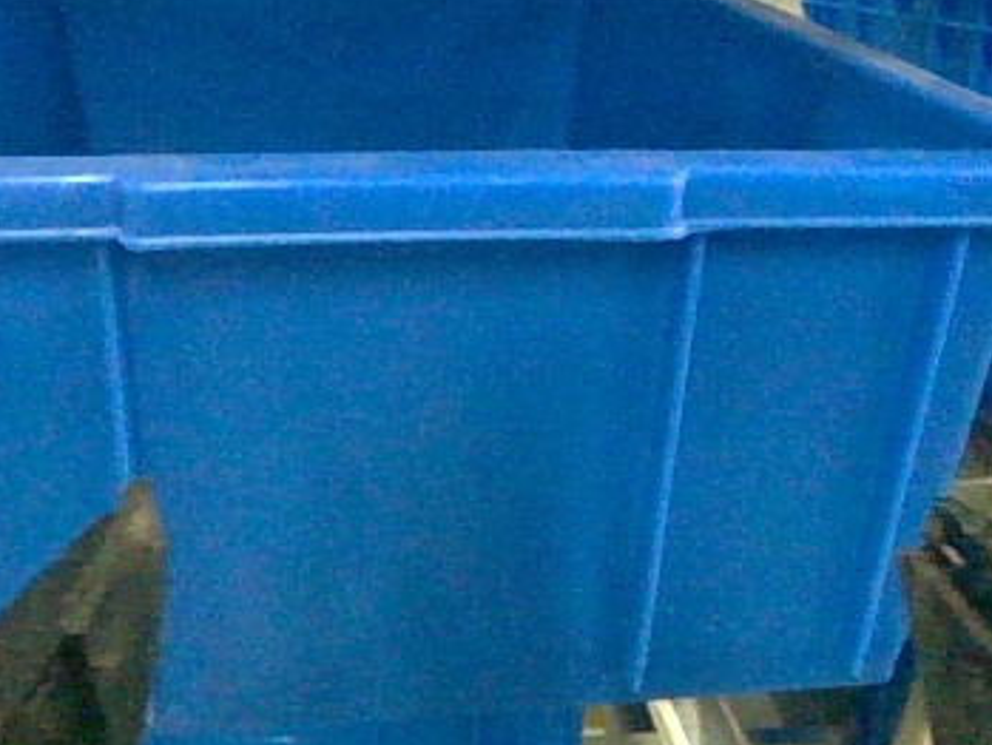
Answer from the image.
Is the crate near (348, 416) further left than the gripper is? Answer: yes
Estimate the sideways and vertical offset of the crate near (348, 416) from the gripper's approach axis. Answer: left 2.7 cm, down 9.3 cm
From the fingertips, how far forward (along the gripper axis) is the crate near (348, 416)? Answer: 15.0 cm
